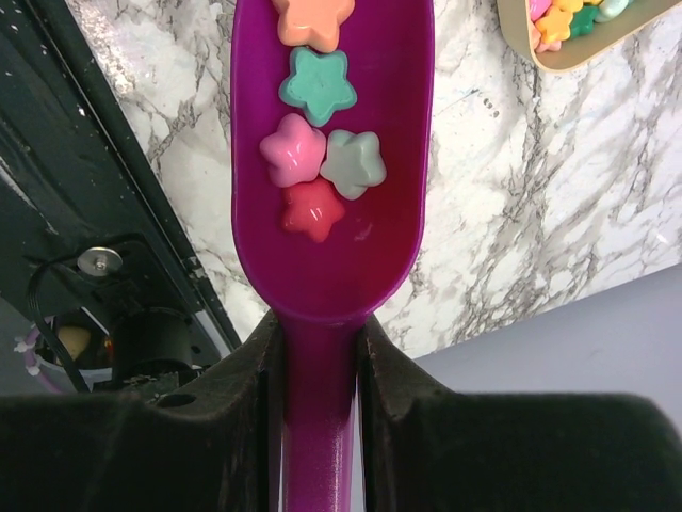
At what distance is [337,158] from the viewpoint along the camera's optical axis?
13.7 centimetres

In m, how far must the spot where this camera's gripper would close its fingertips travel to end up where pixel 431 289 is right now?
0.371

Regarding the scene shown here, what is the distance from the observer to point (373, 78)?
12.9 cm

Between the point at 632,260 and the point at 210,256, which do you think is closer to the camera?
the point at 210,256

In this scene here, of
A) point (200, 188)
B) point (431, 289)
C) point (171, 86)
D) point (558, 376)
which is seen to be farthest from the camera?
point (558, 376)

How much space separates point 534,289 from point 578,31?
0.372m

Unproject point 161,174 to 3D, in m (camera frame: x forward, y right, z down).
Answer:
(0.294, -0.129, -0.060)

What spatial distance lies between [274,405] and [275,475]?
0.018 metres

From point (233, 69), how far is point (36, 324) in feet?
1.100

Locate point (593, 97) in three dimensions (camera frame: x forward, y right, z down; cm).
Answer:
(37.1, 22.3, -14.5)

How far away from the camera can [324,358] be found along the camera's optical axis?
0.406 feet

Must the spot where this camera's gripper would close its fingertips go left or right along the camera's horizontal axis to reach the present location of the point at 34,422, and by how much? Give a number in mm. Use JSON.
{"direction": "left", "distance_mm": 19}

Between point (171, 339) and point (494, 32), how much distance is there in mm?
345

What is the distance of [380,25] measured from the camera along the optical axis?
12.3 cm

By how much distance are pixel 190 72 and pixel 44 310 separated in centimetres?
23.5

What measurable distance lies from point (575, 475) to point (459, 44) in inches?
12.69

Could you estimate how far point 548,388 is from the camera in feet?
1.977

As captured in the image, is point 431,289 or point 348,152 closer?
point 348,152

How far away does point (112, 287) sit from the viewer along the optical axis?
0.344 metres

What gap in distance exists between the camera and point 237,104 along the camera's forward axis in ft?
0.403

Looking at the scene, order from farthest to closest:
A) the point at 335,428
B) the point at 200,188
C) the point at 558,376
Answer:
the point at 558,376
the point at 200,188
the point at 335,428

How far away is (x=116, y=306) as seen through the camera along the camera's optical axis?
1.161 feet

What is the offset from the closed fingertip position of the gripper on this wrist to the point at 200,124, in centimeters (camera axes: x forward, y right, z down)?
(12.9, -9.0, -11.0)

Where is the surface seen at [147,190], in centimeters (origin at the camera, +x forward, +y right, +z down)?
(30.0, -14.2, -4.9)

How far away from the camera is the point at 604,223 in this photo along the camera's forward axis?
1.724ft

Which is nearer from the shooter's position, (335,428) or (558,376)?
(335,428)

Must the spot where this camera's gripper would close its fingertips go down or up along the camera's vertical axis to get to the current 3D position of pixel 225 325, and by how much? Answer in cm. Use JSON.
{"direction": "down", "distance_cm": 5.0}
